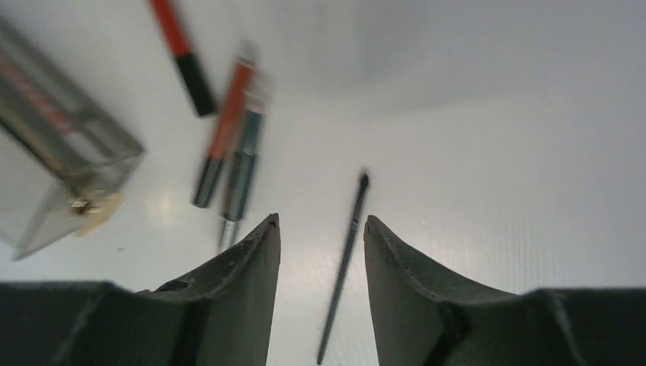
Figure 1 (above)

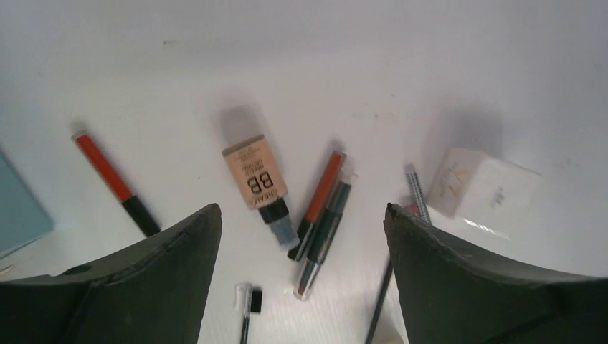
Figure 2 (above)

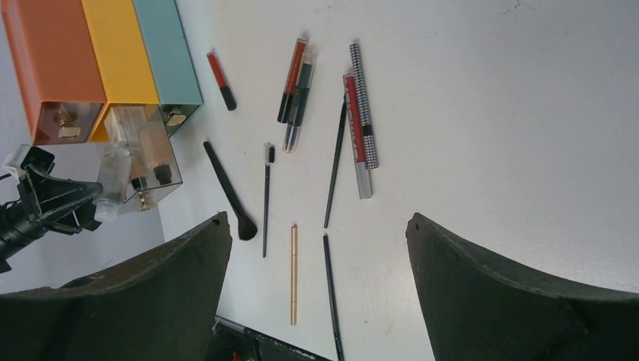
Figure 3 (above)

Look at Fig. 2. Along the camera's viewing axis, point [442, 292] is 8.5 cm out.
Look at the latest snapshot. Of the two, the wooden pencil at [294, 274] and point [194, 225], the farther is point [194, 225].
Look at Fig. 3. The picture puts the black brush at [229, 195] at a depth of 53.0 cm.
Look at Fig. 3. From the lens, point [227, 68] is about 49.7 cm away.
